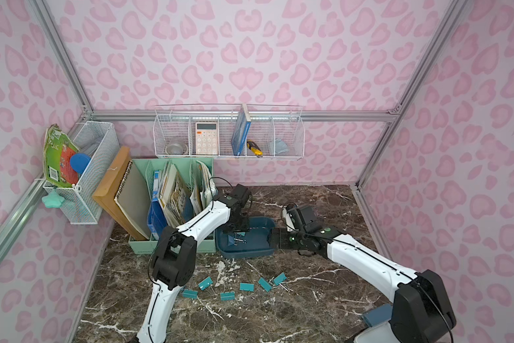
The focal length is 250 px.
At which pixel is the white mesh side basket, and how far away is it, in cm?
(82, 204), 74.6 cm
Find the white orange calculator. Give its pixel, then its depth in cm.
(207, 142), 95.8 cm
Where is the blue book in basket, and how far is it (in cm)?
(240, 137), 90.6 cm
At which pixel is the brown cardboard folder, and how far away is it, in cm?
(105, 195), 75.0 cm
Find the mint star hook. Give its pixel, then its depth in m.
(52, 200), 0.637 m
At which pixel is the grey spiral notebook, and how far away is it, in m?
(134, 188), 0.874 m
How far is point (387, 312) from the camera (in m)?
0.830
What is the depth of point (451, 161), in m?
0.775
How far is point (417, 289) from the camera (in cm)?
47.9
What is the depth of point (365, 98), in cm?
93.8
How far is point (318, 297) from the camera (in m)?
0.877
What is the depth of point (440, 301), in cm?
44.5
